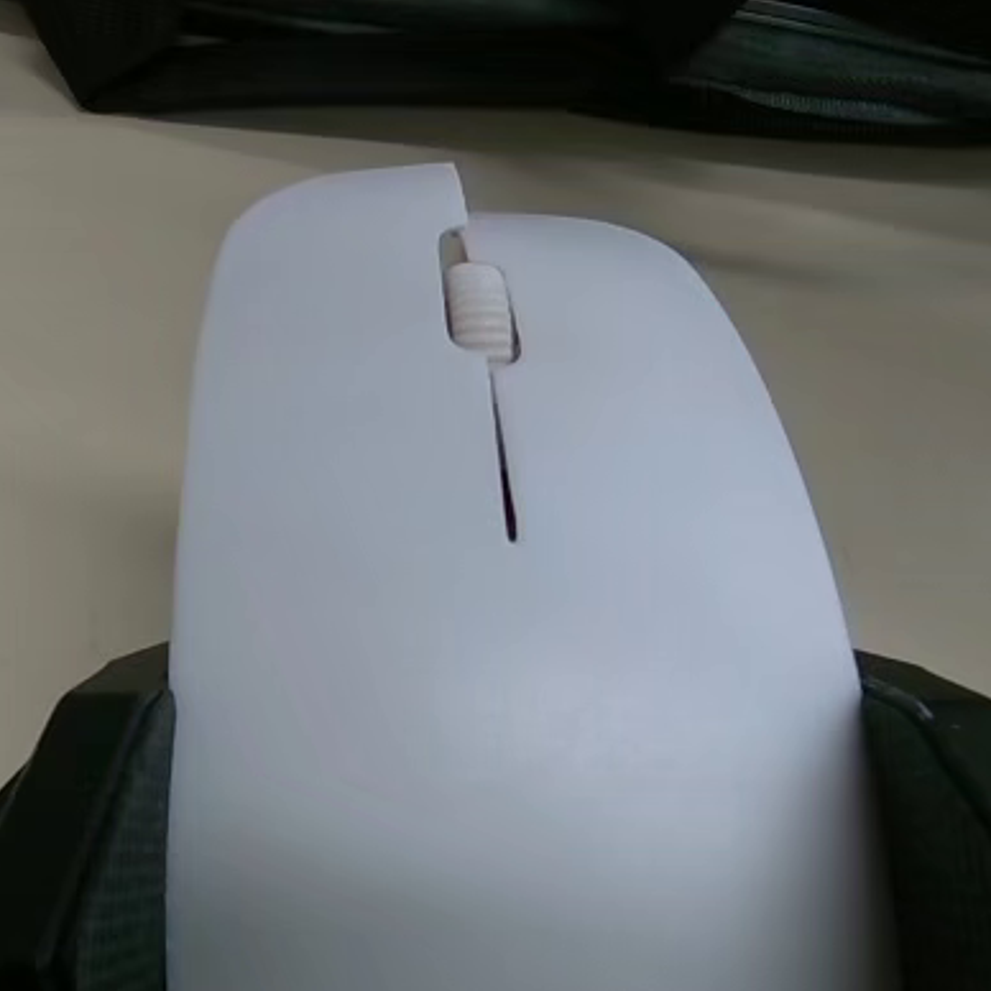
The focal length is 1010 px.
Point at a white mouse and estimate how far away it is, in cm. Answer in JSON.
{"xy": [524, 900], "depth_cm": 7.0}
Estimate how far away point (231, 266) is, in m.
0.111
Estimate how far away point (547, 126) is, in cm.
23.7
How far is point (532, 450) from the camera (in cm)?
8.9
